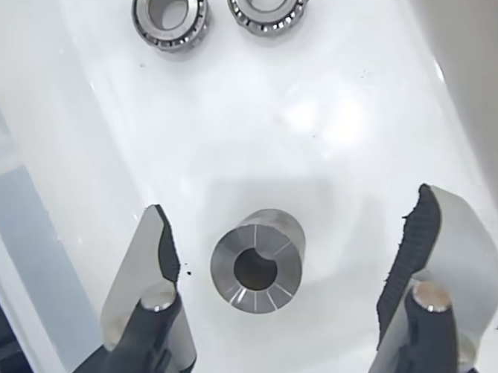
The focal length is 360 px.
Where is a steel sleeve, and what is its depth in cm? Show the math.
Position in the image: (258, 270)
Opposite edges: (212, 255), (302, 265)
Apparent size = √((302 - 212)² + (265 - 255)²) = 91 px
Real size ≈ 3.6 cm
Depth = focal length · real size / apparent size = 360 · 3.6 / 91 = 14.2 cm
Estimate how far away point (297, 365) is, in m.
0.199
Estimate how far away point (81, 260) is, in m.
0.204
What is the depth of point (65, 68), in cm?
19.3
